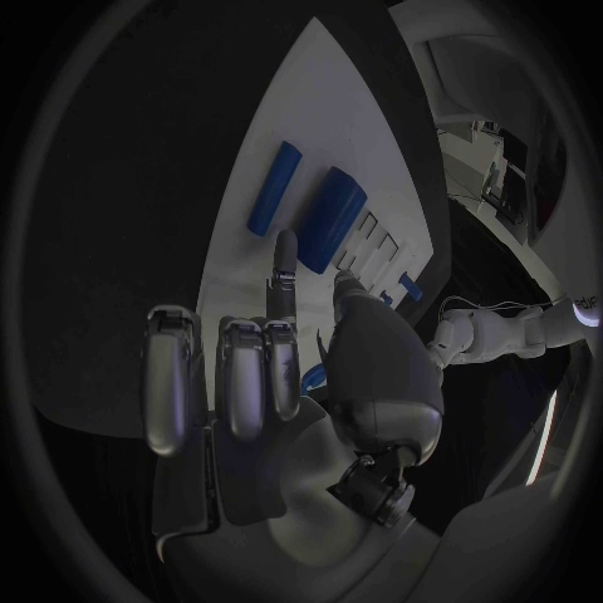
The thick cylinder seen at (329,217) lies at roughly one hundred ten millimetres from the camera.
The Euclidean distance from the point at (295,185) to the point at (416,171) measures one hundred sixty-five millimetres.
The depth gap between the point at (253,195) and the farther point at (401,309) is two hundred eighty-three millimetres.
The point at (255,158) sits ninety-three millimetres from the camera.
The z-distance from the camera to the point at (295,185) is one hundred fifteen millimetres.
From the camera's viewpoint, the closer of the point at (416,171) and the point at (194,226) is the point at (194,226).
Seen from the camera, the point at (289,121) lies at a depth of eighty-seven millimetres.
